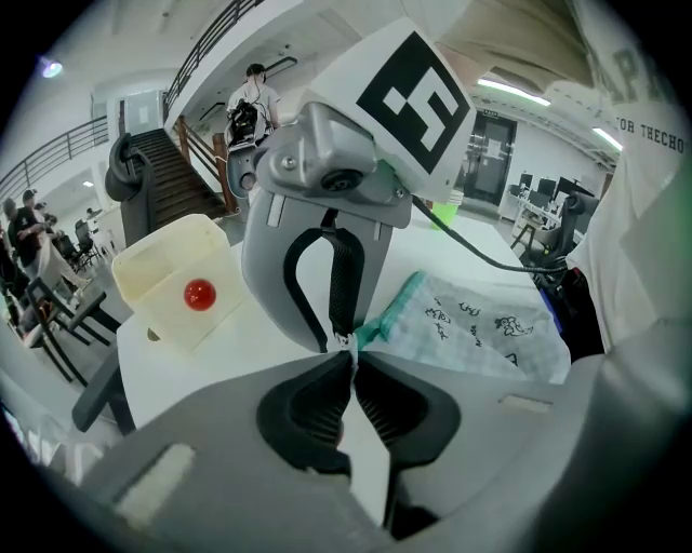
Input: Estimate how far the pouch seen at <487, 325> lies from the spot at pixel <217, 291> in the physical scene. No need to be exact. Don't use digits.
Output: Two hundred eighty-one millimetres
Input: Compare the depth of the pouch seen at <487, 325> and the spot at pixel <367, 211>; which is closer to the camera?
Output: The spot at pixel <367, 211>
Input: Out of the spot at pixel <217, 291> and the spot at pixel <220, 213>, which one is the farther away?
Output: The spot at pixel <220, 213>
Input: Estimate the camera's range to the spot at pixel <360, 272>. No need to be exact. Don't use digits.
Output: One hundred twenty-two millimetres
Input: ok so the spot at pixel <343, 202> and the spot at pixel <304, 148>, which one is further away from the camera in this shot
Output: The spot at pixel <343, 202>
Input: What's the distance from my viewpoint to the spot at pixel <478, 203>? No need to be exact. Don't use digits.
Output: Two thousand seven hundred fifty millimetres
